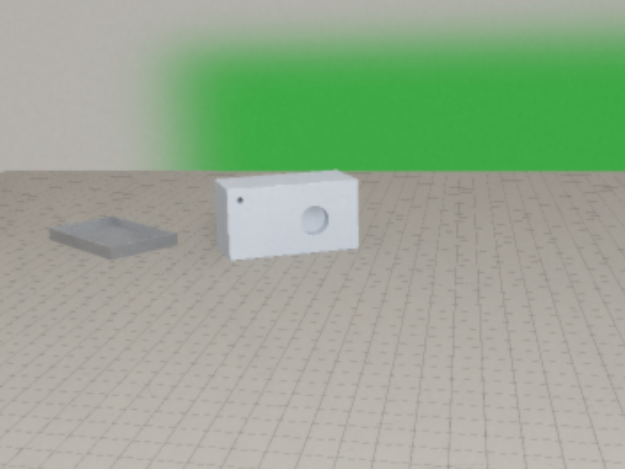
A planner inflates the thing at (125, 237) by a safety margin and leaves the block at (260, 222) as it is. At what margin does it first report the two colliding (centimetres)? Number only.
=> 3.3
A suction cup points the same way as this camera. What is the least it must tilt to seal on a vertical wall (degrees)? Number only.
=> 14
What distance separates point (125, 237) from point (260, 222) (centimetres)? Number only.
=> 13.9
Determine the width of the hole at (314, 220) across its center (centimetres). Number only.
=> 2.3
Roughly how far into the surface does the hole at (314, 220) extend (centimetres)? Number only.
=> 1.0
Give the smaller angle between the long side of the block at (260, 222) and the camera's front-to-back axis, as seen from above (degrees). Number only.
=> 73
